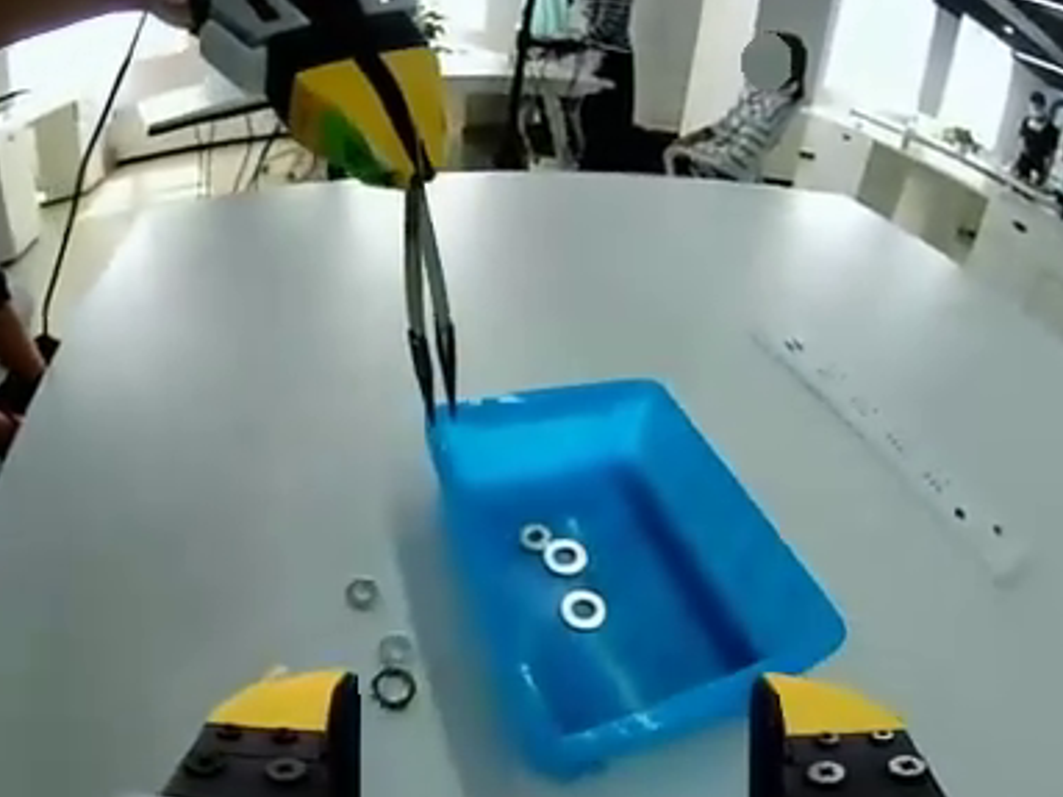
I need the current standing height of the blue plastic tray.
It stands 5.3 cm high.
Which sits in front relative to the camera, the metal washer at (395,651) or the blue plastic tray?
The metal washer is nearer.
